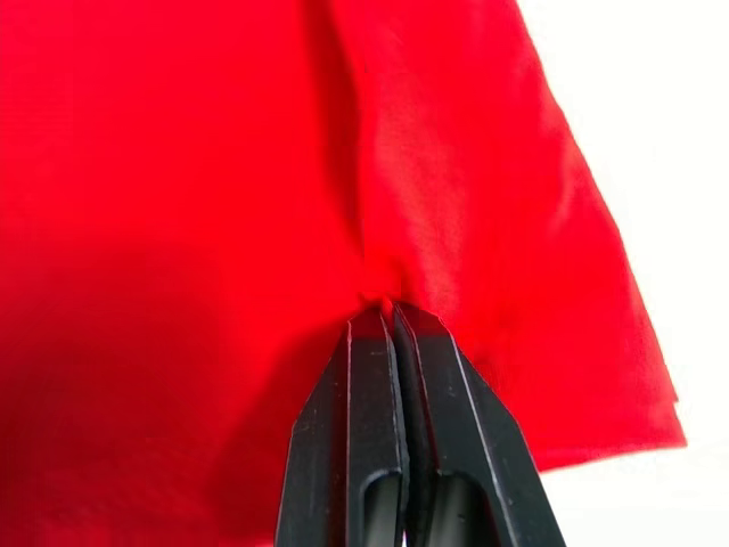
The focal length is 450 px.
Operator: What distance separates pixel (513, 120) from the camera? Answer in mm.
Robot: About 110 mm.
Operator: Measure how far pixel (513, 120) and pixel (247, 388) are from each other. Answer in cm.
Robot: About 8.8 cm.
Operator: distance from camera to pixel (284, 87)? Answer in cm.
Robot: About 10.4 cm.
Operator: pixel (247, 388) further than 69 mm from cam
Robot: Yes.
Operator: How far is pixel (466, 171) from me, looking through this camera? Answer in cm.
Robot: About 10.5 cm.
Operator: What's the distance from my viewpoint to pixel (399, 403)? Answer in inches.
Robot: About 2.6 in.
